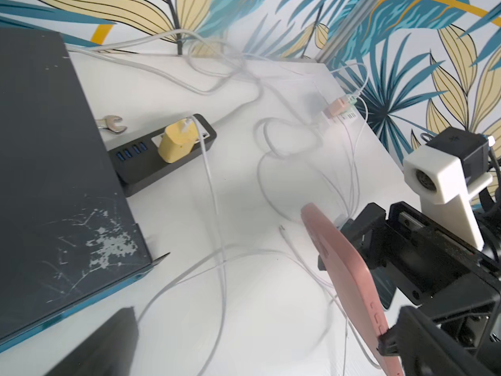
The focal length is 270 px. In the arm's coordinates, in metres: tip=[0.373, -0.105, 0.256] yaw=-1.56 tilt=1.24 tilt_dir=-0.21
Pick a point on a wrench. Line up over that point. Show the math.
Wrench: at (111, 123)
Going straight down, the gripper lands at: (131, 374)
Offset right in the image ≈ -0.105 m
Offset up in the image ≈ 0.254 m
Image right, in the arm's axes = (cos(yaw), sin(yaw)) = (cos(-1.56), sin(-1.56)) = (0.011, -1.000)
Image up, in the arm's axes = (-sin(yaw), cos(yaw)) = (1.000, 0.011)
Move = offset right * image right + offset up * image up = -0.105 * (0.011, -1.000) + 0.254 * (1.000, 0.011) = (0.253, 0.108) m
Target = tip + move = (0.373, -0.105) + (0.253, 0.108) = (0.626, 0.003) m
Length of the move = sqrt(0.253^2 + 0.108^2) = 0.275 m
Already lined up (within 0.02 m)? 0.275 >= 0.02, so no
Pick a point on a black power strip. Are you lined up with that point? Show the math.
Black power strip: at (148, 167)
Going straight down, the gripper lands at: (131, 374)
Offset right in the image ≈ -0.045 m, ignoring height (the point only appears right of the landing spot because of the viewpoint)
Offset up in the image ≈ 0.191 m
Image right, in the arm's axes = (cos(yaw), sin(yaw)) = (cos(-1.56), sin(-1.56)) = (0.011, -1.000)
Image up, in the arm's axes = (-sin(yaw), cos(yaw)) = (1.000, 0.011)
Move = offset right * image right + offset up * image up = -0.045 * (0.011, -1.000) + 0.191 * (1.000, 0.011) = (0.191, 0.047) m
Target = tip + move = (0.373, -0.105) + (0.191, 0.047) = (0.564, -0.058) m
Length of the move = sqrt(0.191^2 + 0.047^2) = 0.197 m
Lined up (within 0.02 m)? 0.197 >= 0.02, so no
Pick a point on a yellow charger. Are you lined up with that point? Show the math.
Yellow charger: at (174, 143)
Going straight down, the gripper lands at: (131, 374)
Offset right in the image ≈ -0.027 m, ignoring height (the point only appears right of the landing spot because of the viewpoint)
Offset up in the image ≈ 0.205 m
Image right, in the arm's axes = (cos(yaw), sin(yaw)) = (cos(-1.56), sin(-1.56)) = (0.011, -1.000)
Image up, in the arm's axes = (-sin(yaw), cos(yaw)) = (1.000, 0.011)
Move = offset right * image right + offset up * image up = -0.027 * (0.011, -1.000) + 0.205 * (1.000, 0.011) = (0.205, 0.029) m
Target = tip + move = (0.373, -0.105) + (0.205, 0.029) = (0.578, -0.076) m
Length of the move = sqrt(0.205^2 + 0.029^2) = 0.207 m
Lined up (within 0.02 m)? 0.207 >= 0.02, so no
